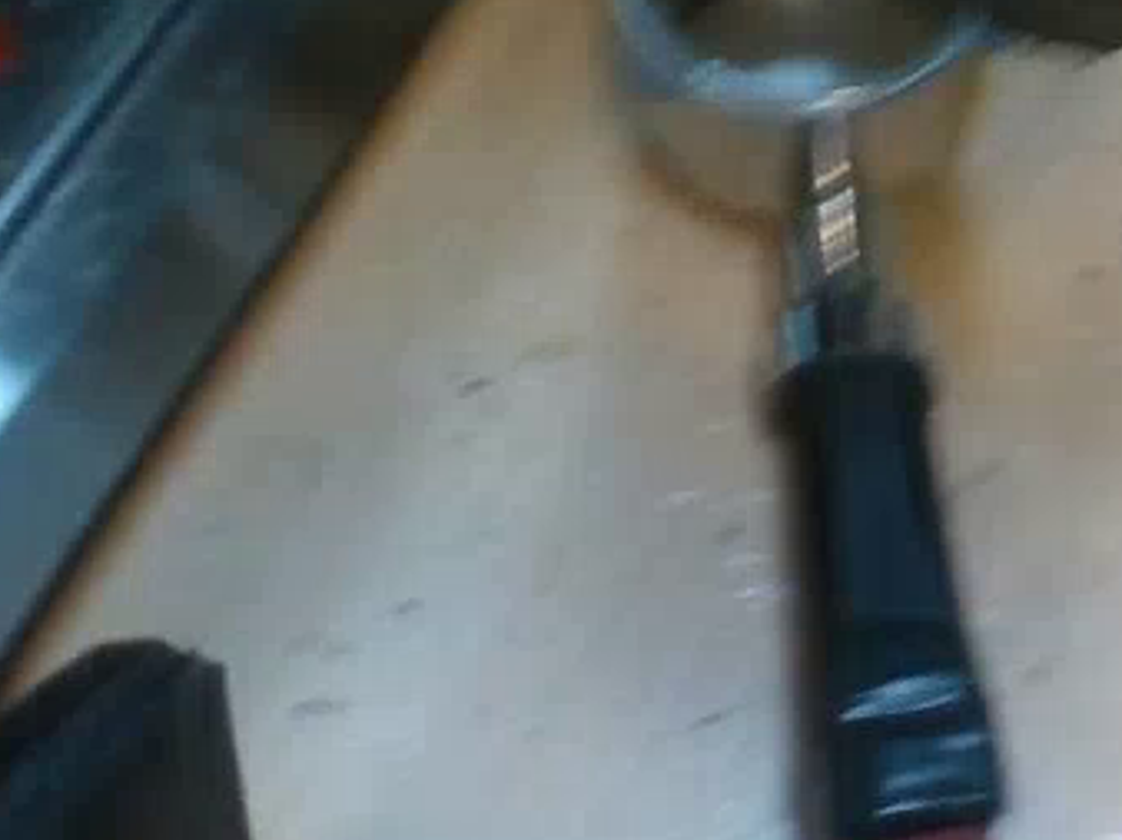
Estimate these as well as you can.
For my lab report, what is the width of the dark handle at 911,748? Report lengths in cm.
2.0 cm.
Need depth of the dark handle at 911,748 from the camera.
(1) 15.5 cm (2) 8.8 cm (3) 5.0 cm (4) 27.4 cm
(4)
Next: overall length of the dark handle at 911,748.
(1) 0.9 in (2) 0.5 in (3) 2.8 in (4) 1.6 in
(3)
